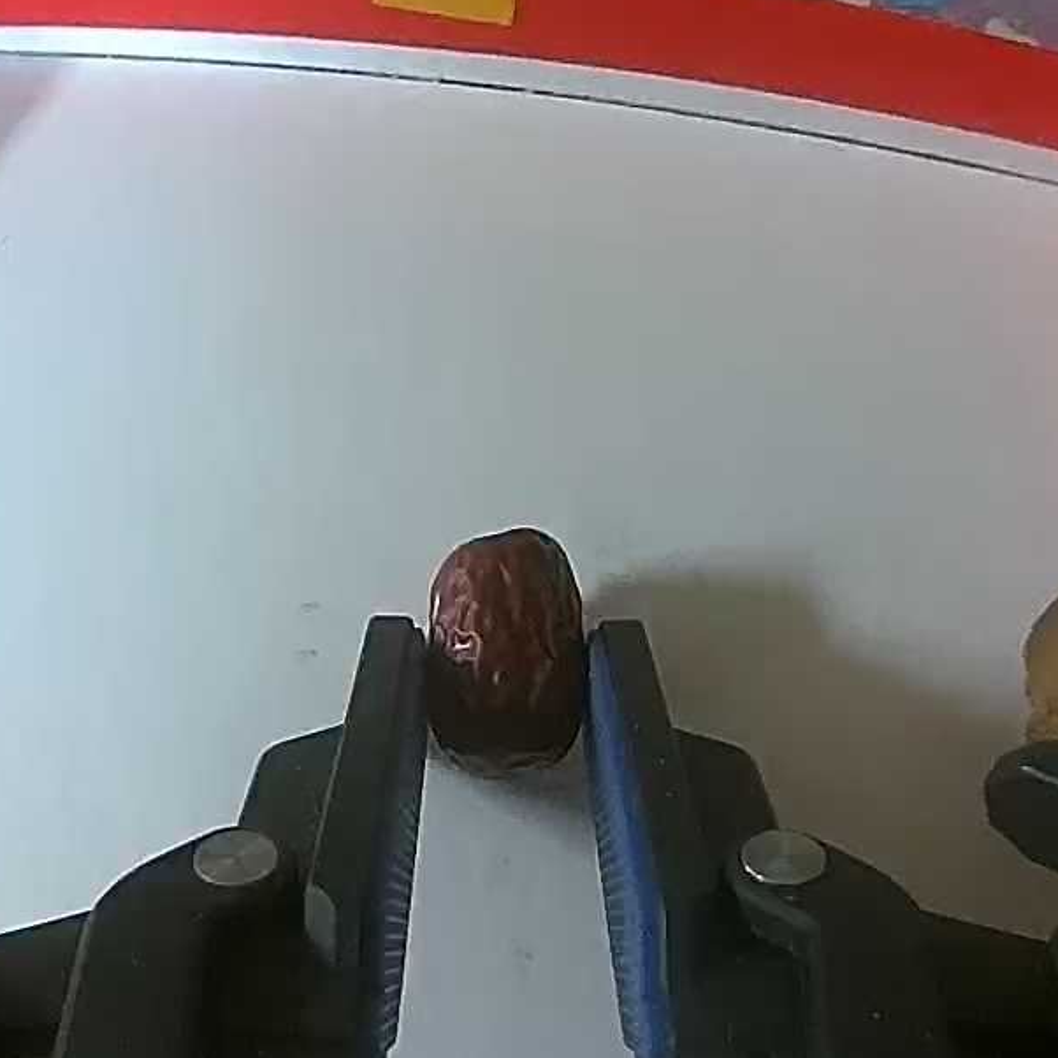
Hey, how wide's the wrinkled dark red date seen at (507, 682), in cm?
1.6 centimetres
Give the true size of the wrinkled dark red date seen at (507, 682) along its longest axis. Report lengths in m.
0.027 metres
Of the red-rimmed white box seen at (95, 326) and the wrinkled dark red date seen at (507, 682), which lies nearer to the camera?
the wrinkled dark red date
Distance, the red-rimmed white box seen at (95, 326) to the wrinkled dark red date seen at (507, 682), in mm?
92 millimetres
